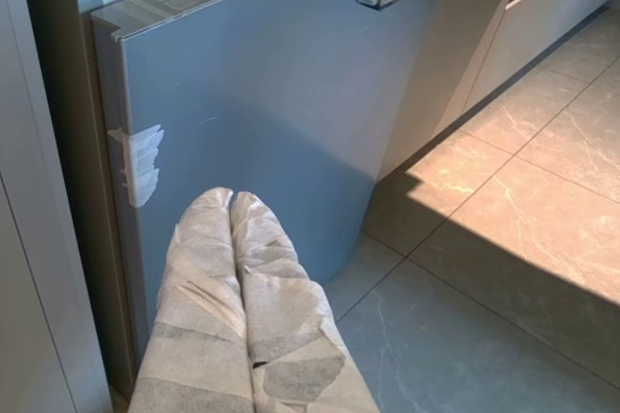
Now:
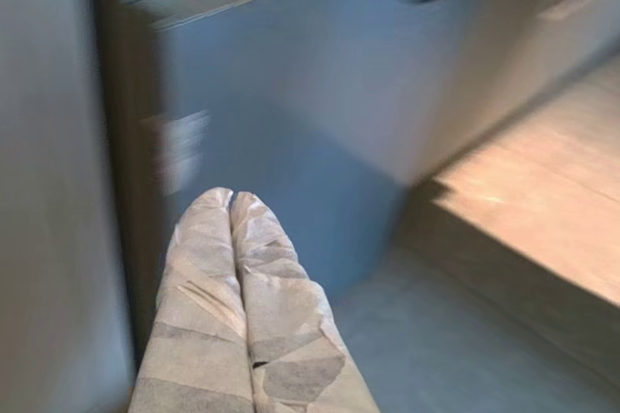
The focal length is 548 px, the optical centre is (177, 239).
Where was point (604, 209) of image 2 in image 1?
[569, 194]
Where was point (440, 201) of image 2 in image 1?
[413, 194]
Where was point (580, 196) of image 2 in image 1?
[545, 181]
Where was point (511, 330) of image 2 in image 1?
[485, 319]
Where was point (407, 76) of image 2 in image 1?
[373, 73]
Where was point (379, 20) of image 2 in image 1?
[342, 19]
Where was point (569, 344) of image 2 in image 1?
[541, 329]
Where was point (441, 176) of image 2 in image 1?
[412, 169]
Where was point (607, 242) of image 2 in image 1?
[573, 226]
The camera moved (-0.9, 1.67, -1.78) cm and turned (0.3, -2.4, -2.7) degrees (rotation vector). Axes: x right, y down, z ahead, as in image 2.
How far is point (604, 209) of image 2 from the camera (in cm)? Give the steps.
Same point in image 1: (569, 194)
Lens distortion: too large to triangulate
Depth ≈ 147.6 cm
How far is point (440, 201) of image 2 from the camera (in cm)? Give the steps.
Same point in image 1: (413, 194)
Lens distortion: small
With the camera's turn undone = (413, 194) rotated by (-0.3, 2.4, 2.7) degrees = (442, 208)
Parallax in y = 208 - 201 = 7 px, too small to triangulate
Depth ≈ 149.3 cm
